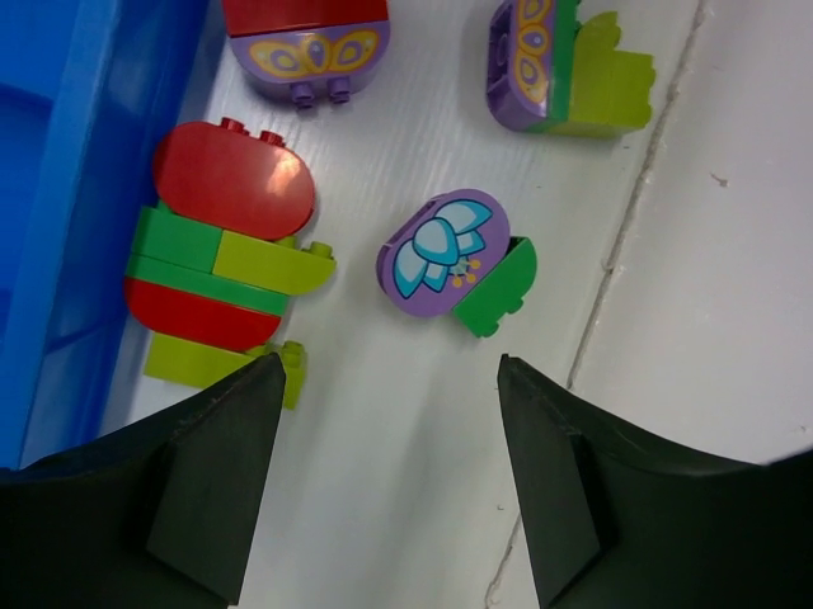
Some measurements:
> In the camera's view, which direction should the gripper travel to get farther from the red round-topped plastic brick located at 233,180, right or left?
right
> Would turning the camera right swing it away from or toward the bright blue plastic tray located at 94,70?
away from
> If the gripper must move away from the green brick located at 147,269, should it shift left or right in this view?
right
